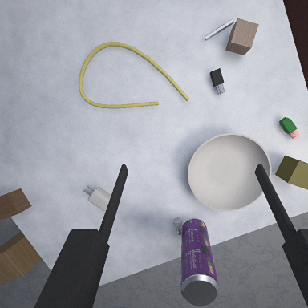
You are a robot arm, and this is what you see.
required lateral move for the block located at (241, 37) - Right
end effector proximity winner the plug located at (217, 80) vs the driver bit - The plug
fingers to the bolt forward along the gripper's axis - 6.7 cm
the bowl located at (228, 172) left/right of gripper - Right
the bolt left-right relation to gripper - Left
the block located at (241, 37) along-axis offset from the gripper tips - 20.6 cm
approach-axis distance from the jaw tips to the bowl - 12.5 cm
